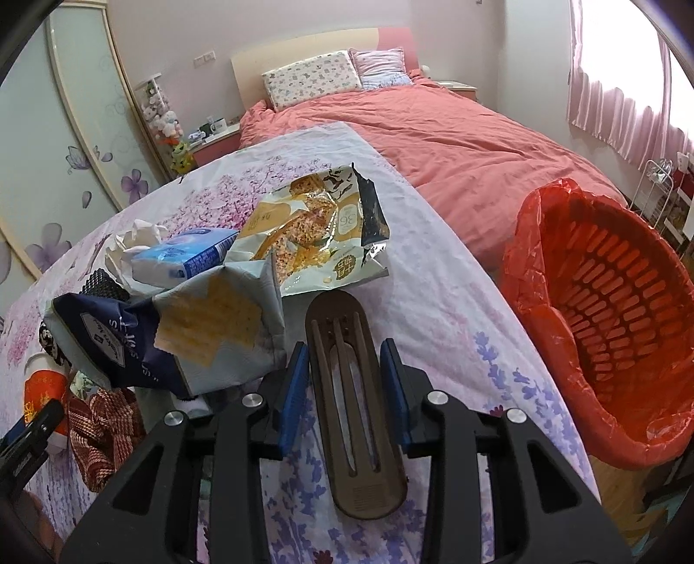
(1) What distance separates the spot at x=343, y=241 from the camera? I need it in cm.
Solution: 15.8 centimetres
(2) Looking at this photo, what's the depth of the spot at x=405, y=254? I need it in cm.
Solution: 16.1 centimetres
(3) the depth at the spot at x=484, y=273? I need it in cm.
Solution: 14.4 centimetres
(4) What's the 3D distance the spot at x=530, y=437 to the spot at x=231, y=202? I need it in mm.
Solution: 288 millimetres
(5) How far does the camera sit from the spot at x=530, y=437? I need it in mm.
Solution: 51 millimetres
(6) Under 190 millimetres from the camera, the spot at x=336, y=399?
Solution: yes
